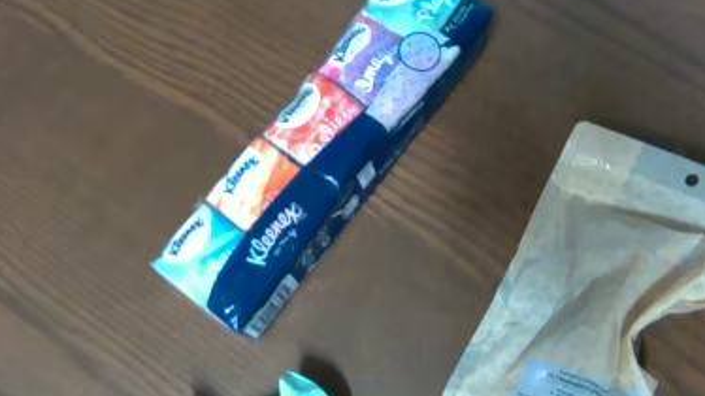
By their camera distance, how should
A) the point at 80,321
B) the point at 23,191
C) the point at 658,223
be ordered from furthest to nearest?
the point at 23,191 > the point at 80,321 > the point at 658,223

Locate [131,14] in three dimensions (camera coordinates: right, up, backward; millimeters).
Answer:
(-178, 146, -498)

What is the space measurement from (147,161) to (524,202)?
27.5 centimetres

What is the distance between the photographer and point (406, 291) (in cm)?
41.4

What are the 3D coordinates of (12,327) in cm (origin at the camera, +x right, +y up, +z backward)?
(-24.7, -9.3, -42.5)

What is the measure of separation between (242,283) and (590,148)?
24.7cm

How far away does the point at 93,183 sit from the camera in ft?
1.493

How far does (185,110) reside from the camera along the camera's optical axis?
1.535 ft

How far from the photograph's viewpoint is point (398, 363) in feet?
1.311

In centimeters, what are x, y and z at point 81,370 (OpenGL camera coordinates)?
(-19.0, -12.1, -41.2)

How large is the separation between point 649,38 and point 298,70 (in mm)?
255

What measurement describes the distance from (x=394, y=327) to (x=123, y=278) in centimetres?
19.7

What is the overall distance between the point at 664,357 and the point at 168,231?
0.346m

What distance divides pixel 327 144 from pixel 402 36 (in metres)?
0.088

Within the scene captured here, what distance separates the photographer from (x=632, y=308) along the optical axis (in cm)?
35.2

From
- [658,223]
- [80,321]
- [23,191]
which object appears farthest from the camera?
[23,191]

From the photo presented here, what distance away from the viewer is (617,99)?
0.447m

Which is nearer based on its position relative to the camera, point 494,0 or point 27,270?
point 27,270

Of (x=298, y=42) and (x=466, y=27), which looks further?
(x=298, y=42)

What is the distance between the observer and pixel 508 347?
38.1 cm

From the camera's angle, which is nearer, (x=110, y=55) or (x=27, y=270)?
(x=27, y=270)

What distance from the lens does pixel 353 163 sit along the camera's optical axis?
1.267ft

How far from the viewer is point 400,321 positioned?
0.408m
